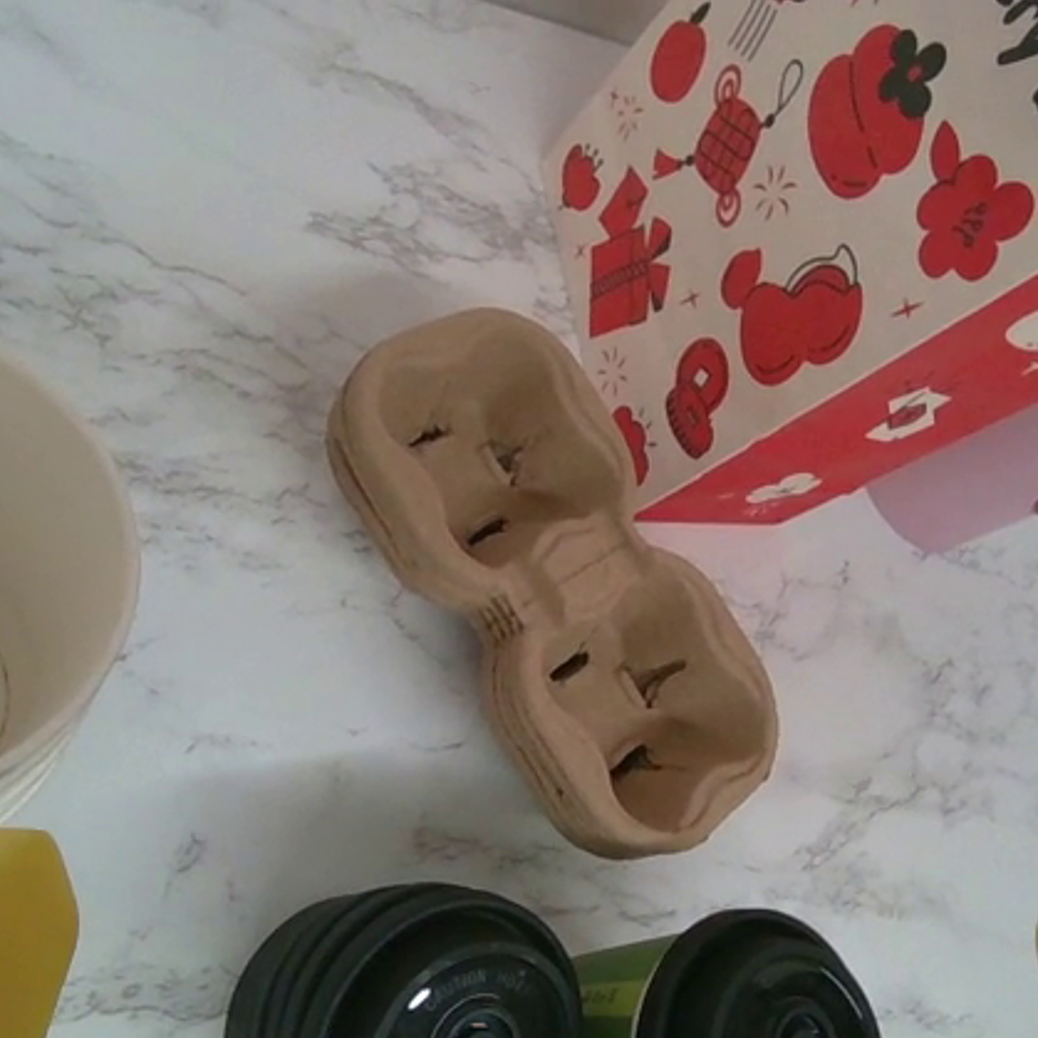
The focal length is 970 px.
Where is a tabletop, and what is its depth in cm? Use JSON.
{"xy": [132, 147], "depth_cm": 39.7}
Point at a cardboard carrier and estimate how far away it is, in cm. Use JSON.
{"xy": [553, 605], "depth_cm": 35.2}
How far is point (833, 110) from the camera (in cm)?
35.7
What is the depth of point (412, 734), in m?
0.380
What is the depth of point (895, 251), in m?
0.339
